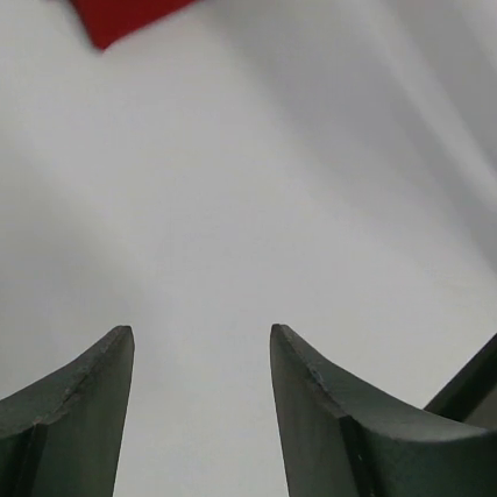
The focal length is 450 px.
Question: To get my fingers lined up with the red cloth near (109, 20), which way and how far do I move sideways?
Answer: It's 6.2 centimeters to the left.

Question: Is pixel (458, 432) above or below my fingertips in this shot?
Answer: In the shot, pixel (458, 432) is below the fingertips.

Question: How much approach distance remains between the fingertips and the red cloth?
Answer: Roughly 25.8 centimeters ahead of the tips.

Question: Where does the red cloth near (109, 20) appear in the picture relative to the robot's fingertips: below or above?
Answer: In the picture, the red cloth near (109, 20) is above the robot's fingertips.

